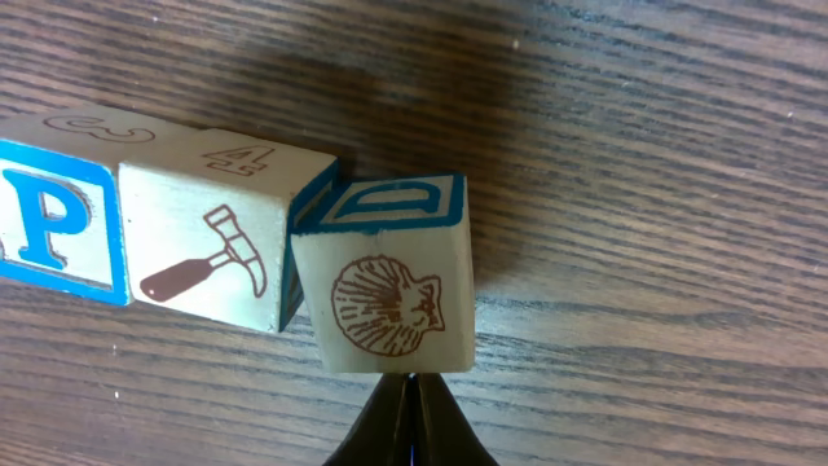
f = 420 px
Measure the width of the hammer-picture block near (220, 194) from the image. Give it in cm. 3.0 cm.
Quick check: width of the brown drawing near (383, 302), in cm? 1.9 cm.
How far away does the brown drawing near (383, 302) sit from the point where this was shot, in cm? 7.4 cm.
